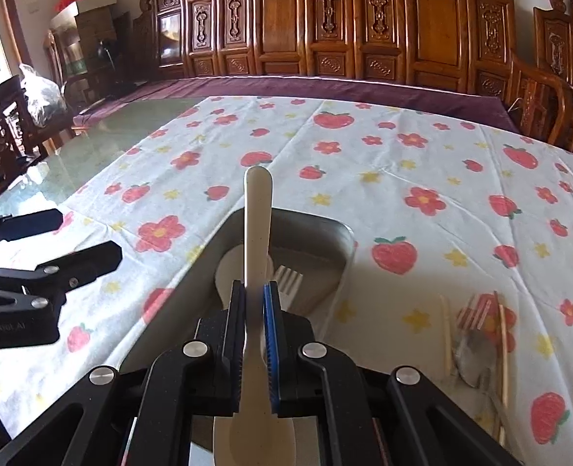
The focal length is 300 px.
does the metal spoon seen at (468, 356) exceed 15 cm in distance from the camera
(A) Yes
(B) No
(A)

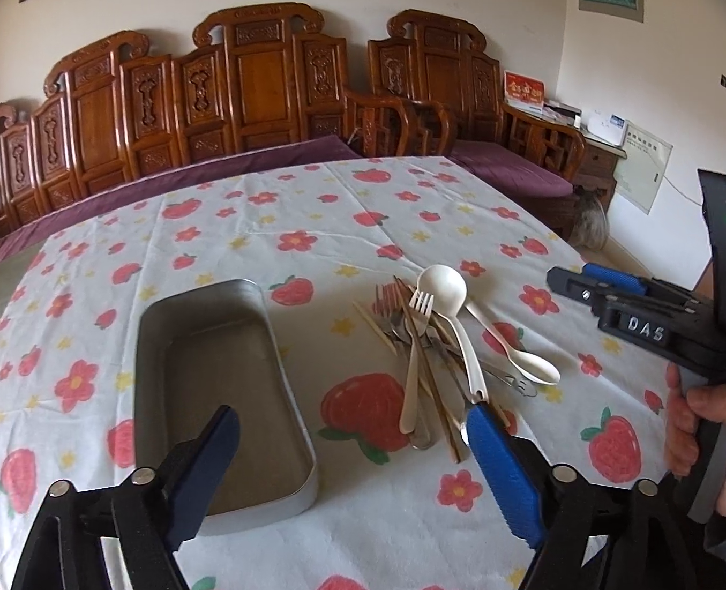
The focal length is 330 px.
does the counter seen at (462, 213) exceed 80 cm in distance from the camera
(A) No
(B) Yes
(A)

